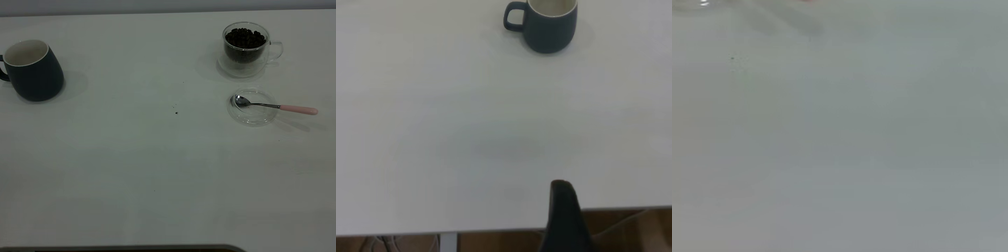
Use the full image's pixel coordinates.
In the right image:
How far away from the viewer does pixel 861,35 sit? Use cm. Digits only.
52.7

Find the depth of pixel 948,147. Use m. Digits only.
0.495

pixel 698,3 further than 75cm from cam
no

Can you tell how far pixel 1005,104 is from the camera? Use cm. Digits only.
50.7

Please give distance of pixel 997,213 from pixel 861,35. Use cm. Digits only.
14.6

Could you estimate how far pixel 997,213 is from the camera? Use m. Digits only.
0.479

